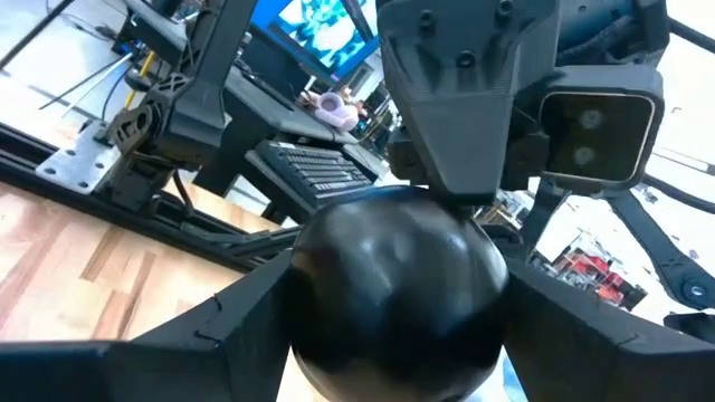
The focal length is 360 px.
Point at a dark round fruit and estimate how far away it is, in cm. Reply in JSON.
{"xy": [398, 268], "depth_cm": 7.6}
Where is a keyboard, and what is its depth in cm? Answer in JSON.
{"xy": [316, 171], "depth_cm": 75.3}
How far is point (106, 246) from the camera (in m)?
0.370
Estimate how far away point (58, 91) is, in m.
2.102
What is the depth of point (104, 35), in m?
3.203
